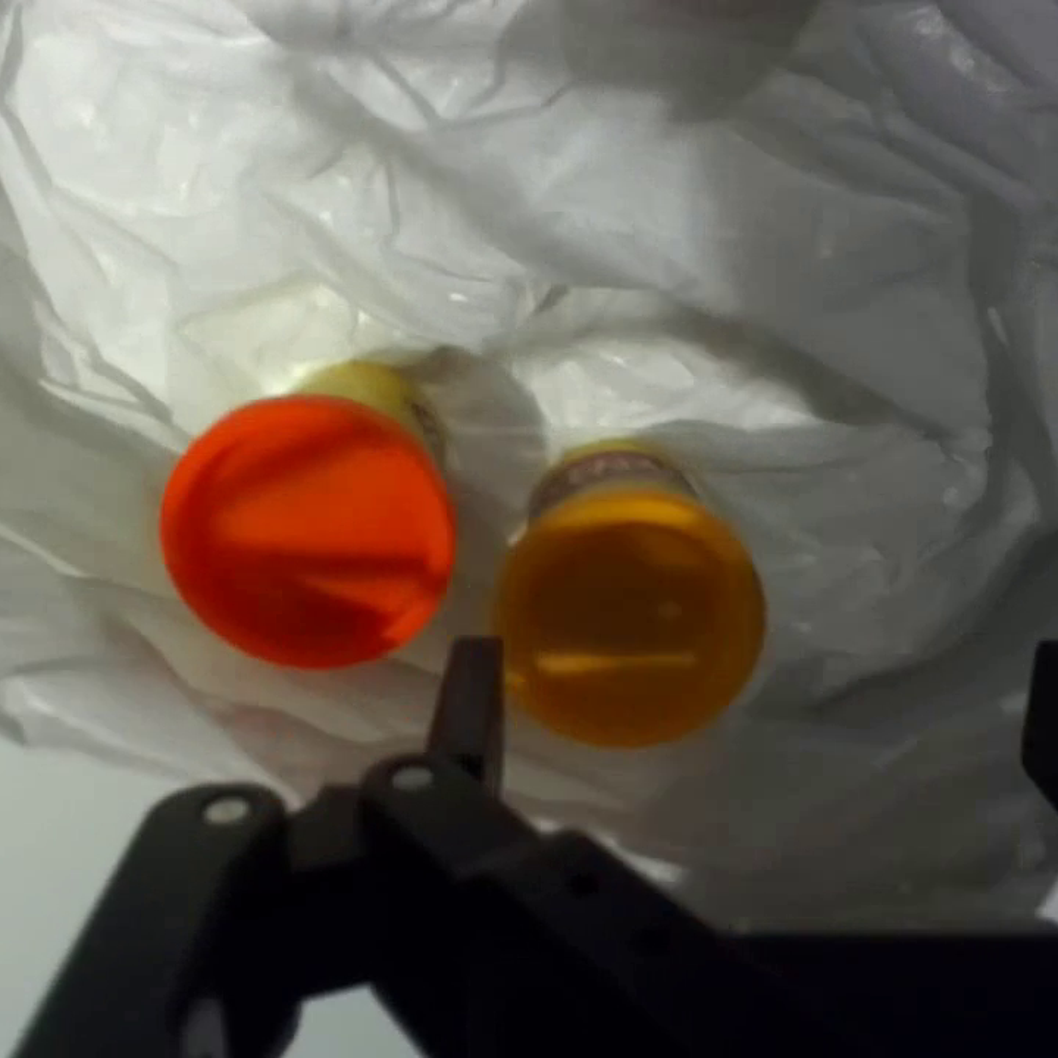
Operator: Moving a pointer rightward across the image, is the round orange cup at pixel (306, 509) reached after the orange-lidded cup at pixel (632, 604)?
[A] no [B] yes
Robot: [A] no
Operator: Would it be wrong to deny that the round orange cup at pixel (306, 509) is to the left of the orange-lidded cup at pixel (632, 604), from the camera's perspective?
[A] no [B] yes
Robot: [B] yes
